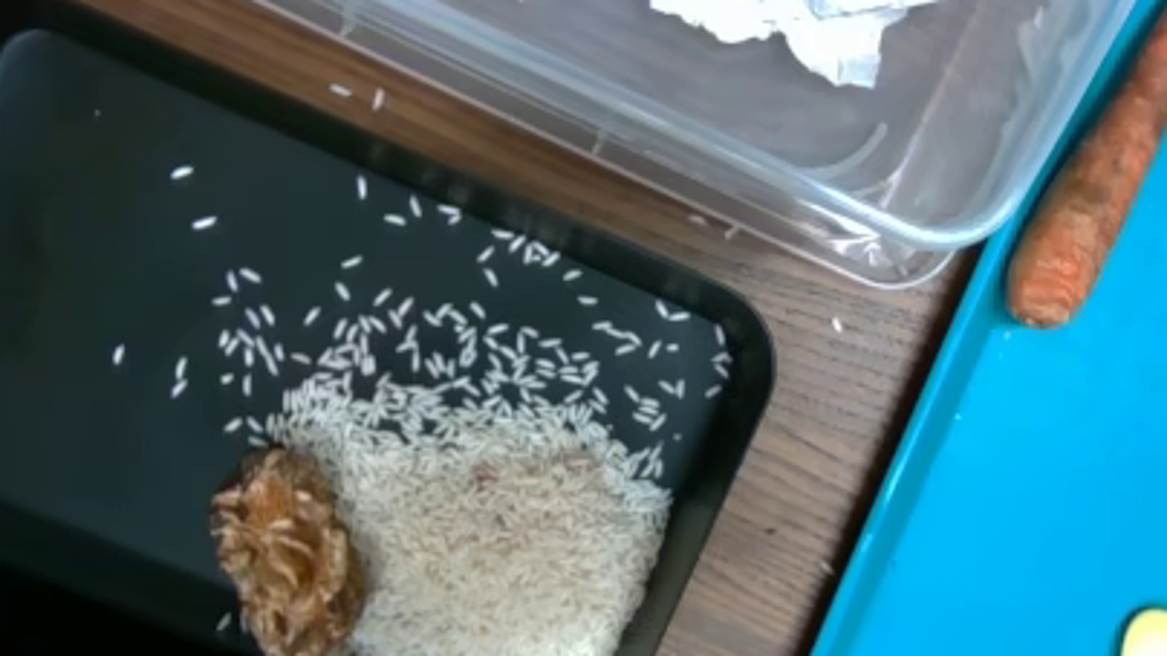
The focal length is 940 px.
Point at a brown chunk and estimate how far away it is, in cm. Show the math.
Position in the image: (278, 530)
Opposite edges: (248, 456), (325, 653)
Apparent size = √((325 - 248)² + (653 - 456)²) = 212 px
Physical size ≈ 6.7 cm
Distance = focal length × physical size / apparent size = 940 × 6.7 / 212 = 29.7 cm
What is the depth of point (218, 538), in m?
0.312
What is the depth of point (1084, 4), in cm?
28.2
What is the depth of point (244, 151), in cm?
29.5
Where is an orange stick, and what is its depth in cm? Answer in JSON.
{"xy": [1081, 212], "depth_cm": 28.0}
